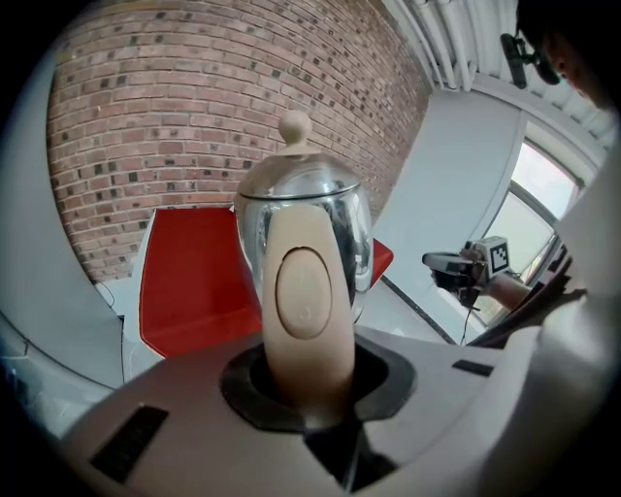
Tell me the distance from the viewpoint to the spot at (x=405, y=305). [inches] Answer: About 64.8 in.
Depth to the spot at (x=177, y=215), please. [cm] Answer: About 50.9 cm.
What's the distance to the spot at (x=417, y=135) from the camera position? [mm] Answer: About 1271 mm.
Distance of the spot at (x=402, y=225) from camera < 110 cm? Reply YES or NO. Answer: NO.
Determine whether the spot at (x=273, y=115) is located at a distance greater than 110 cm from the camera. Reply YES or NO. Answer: NO.
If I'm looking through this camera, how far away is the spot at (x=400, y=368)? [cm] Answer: About 4.5 cm.
